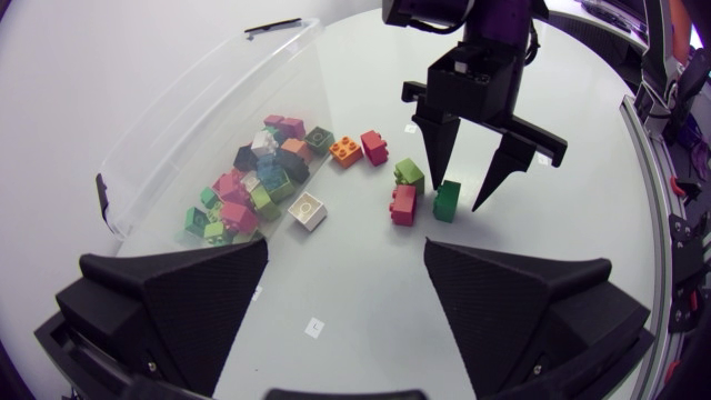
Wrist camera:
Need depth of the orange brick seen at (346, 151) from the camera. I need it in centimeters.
Its depth is about 32 cm.
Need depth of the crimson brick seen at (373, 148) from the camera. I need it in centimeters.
Its depth is about 30 cm.
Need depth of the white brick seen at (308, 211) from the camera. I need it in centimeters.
Its depth is about 28 cm.
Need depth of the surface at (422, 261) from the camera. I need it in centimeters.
Its depth is about 23 cm.
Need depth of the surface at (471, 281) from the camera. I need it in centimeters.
Its depth is about 7 cm.
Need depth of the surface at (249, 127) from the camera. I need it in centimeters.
Its depth is about 21 cm.
